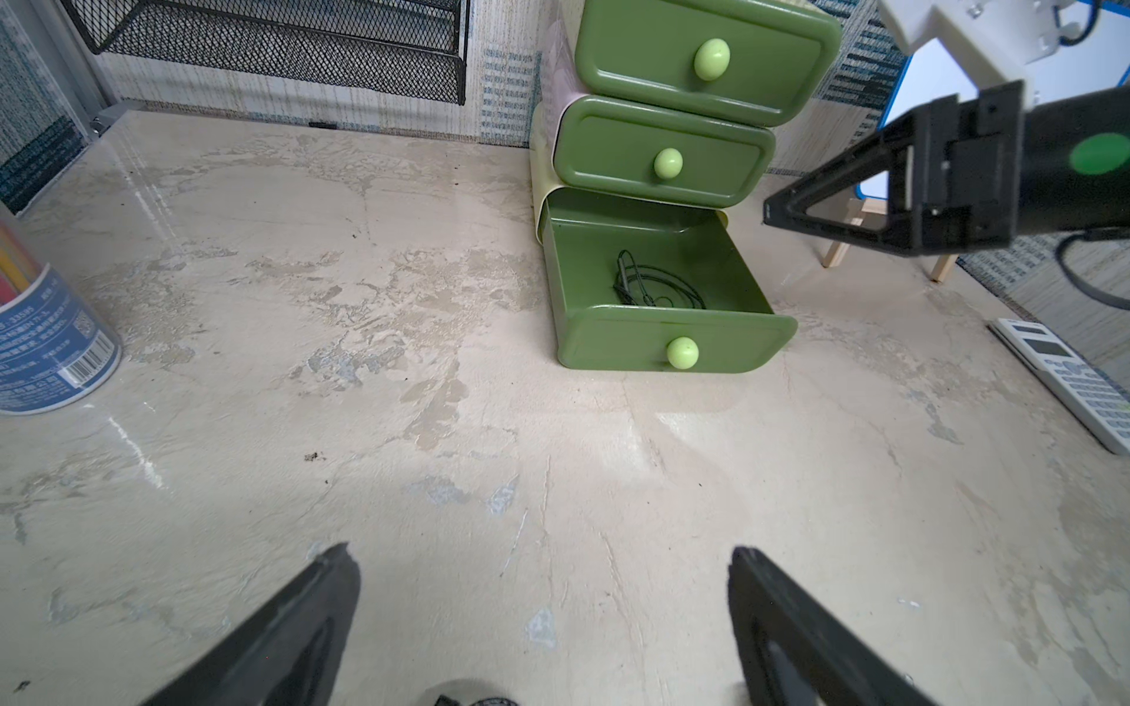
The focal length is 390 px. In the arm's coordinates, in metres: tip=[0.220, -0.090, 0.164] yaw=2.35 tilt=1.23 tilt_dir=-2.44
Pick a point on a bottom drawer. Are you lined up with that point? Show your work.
Bottom drawer: pixel (610, 336)
Where the gripper would land if lowered vertically: (488, 656)
Error right in the picture ≈ 0.070 m
Error up in the picture ≈ 0.181 m
Picture right, in the arm's axes = (cos(yaw), sin(yaw)) = (cos(2.35), sin(2.35)) = (-0.703, 0.711)
Picture up, in the arm's axes = (-sin(yaw), cos(yaw)) = (-0.711, -0.703)
Move = error right × picture right + error up × picture up = 0.070 × (-0.703, 0.711) + 0.181 × (-0.711, -0.703) = (-0.178, -0.077) m
New position = tip + move = (0.220, -0.090) + (-0.178, -0.077) = (0.042, -0.167) m
Distance to move = √((-0.178)² + (-0.077)²) = 0.194 m
Lined up (within 0.02 m)? 0.194 ≥ 0.02, so no
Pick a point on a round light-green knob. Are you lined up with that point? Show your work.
Round light-green knob: pixel (712, 57)
Where the gripper would land if lowered vertically: (488, 656)
Error right in the picture ≈ 0.108 m
Error up in the picture ≈ 0.295 m
Picture right, in the arm's axes = (cos(yaw), sin(yaw)) = (cos(2.35), sin(2.35)) = (-0.703, 0.711)
Picture up, in the arm's axes = (-sin(yaw), cos(yaw)) = (-0.711, -0.703)
Move = error right × picture right + error up × picture up = 0.108 × (-0.703, 0.711) + 0.295 × (-0.711, -0.703) = (-0.286, -0.131) m
New position = tip + move = (0.220, -0.090) + (-0.286, -0.131) = (-0.066, -0.221) m
Distance to move = √((-0.286)² + (-0.131)²) = 0.315 m
Lined up (within 0.02 m)? 0.315 ≥ 0.02, so no
